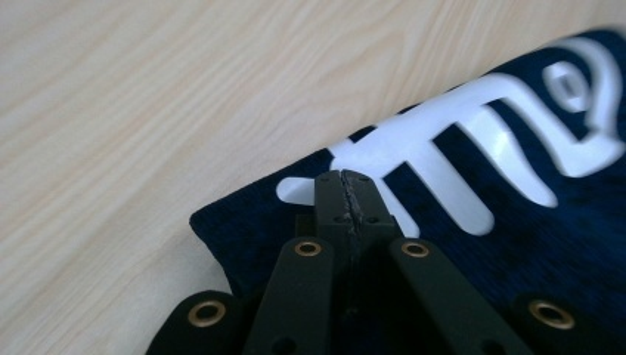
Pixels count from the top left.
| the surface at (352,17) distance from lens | 0.201 meters |
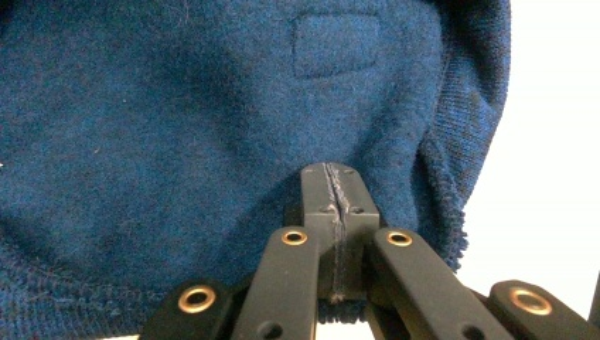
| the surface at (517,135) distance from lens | 0.140 meters |
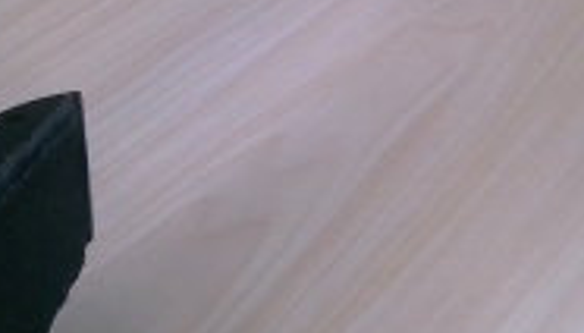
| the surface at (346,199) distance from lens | 0.272 meters |
